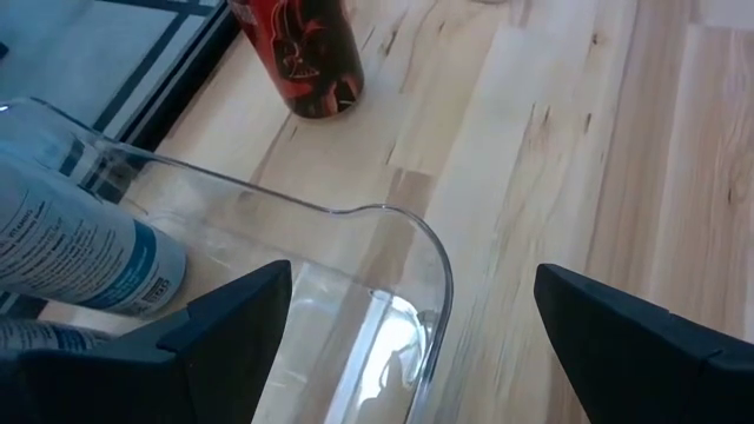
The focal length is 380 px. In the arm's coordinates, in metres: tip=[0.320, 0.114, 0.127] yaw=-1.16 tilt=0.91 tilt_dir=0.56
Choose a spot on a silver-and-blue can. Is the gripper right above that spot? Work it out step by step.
Silver-and-blue can: pixel (71, 254)
Going straight down, the gripper lands at: (442, 360)
Error right in the image ≈ -0.158 m
Error up in the image ≈ 0.033 m
Image right, in the arm's axes = (cos(yaw), sin(yaw)) = (cos(-1.16), sin(-1.16)) = (0.399, -0.917)
Image up, in the arm's axes = (-sin(yaw), cos(yaw)) = (0.917, 0.399)
Move = error right × image right + error up × image up = -0.158 × (0.399, -0.917) + 0.033 × (0.917, 0.399) = (-0.033, 0.158) m
Target = tip + move = (0.320, 0.114) + (-0.033, 0.158) = (0.287, 0.272) m
Length of the move = √((-0.033)² + 0.158²) = 0.161 m
Lined up (within 0.02 m)? 0.161 ≥ 0.02, so no
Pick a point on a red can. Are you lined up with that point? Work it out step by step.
Red can: pixel (299, 53)
Going straight down, the gripper lands at: (442, 360)
Error right in the image ≈ -0.066 m
Error up in the image ≈ 0.164 m
Image right, in the arm's axes = (cos(yaw), sin(yaw)) = (cos(-1.16), sin(-1.16)) = (0.399, -0.917)
Image up, in the arm's axes = (-sin(yaw), cos(yaw)) = (0.917, 0.399)
Move = error right × image right + error up × image up = -0.066 × (0.399, -0.917) + 0.164 × (0.917, 0.399) = (0.124, 0.126) m
Target = tip + move = (0.320, 0.114) + (0.124, 0.126) = (0.444, 0.240) m
Length of the move = √(0.124² + 0.126²) = 0.177 m
Lined up (within 0.02 m)? 0.177 ≥ 0.02, so no
